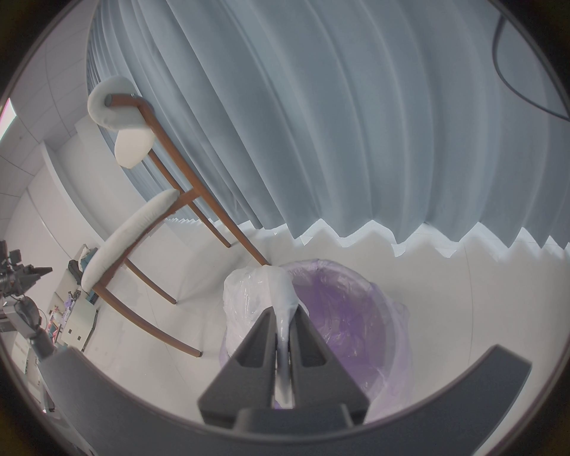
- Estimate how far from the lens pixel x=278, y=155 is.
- Approx. 17.3 inches
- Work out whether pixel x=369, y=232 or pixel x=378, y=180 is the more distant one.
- Pixel x=369, y=232
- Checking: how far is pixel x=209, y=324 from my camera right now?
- Approx. 20.0 inches
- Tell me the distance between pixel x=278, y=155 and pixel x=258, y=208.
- Approx. 11.1 inches
